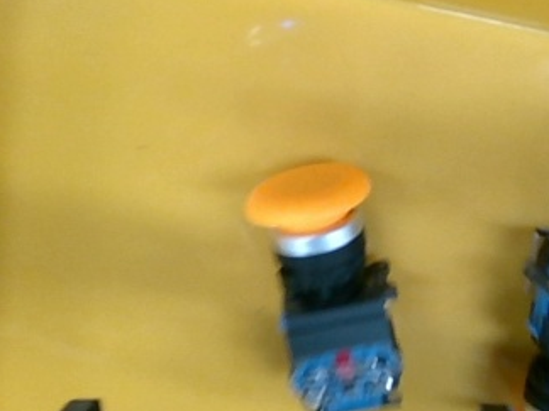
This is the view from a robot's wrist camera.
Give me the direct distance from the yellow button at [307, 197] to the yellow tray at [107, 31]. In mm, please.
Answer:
roughly 82 millimetres
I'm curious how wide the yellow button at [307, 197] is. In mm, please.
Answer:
I'd estimate 37 millimetres.
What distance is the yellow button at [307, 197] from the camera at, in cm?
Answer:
Around 20.0 centimetres.
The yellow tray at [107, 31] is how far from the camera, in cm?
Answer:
I'd say 20.6 centimetres.
